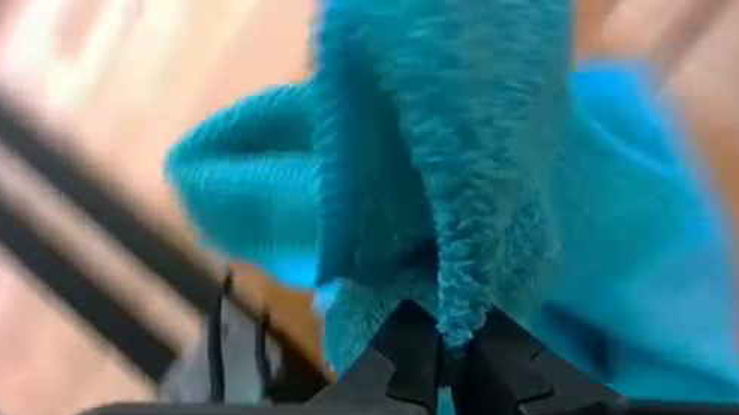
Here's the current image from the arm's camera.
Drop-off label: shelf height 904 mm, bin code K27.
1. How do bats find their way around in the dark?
Many bats make high-pitched calls and listen for the echoes.
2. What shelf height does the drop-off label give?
904 mm
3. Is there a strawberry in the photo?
No, there isn't.
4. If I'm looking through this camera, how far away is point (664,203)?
The camera is 18.7 centimeters from point (664,203).
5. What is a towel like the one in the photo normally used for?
It is normally used for drying or wiping things.
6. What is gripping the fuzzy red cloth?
The cloth is teal, not red; black gripper fingers are at it.
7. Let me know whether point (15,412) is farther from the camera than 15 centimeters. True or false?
true
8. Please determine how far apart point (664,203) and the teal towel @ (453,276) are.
About 14.5 centimeters.
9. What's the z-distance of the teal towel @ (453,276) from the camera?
The depth is 8.6 centimeters.
